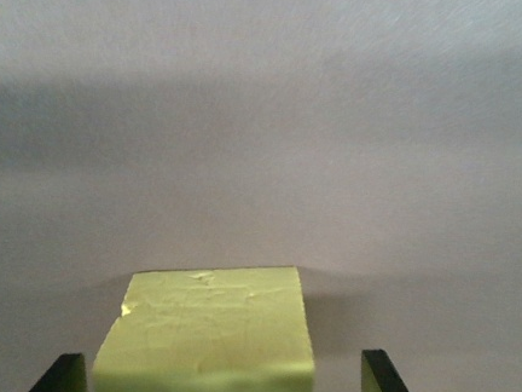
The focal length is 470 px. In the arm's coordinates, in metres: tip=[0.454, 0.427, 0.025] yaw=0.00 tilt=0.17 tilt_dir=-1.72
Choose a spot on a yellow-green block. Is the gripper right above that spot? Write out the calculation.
Yellow-green block: at (208, 373)
Going straight down, the gripper lands at: (225, 357)
Offset right in the picture ~ -0.001 m
Offset up in the picture ~ 0.022 m, ignoring height (the point only appears below the landing spot because of the viewpoint)
Picture right, in the arm's axes = (cos(yaw), sin(yaw)) = (cos(0.00), sin(0.00)) = (1.000, 0.000)
Picture up, in the arm's axes = (-sin(yaw), cos(yaw)) = (0.000, 1.000)
Move = offset right * picture right + offset up * picture up = -0.001 * (1.000, 0.000) + 0.022 * (0.000, 1.000) = (-0.001, 0.022) m
New position = tip + move = (0.454, 0.427) + (-0.001, 0.022) = (0.453, 0.449) m
Distance to move = sqrt((-0.001)**2 + 0.022**2) = 0.022 m
Lined up (within 0.02 m)? 0.022 >= 0.02, so no
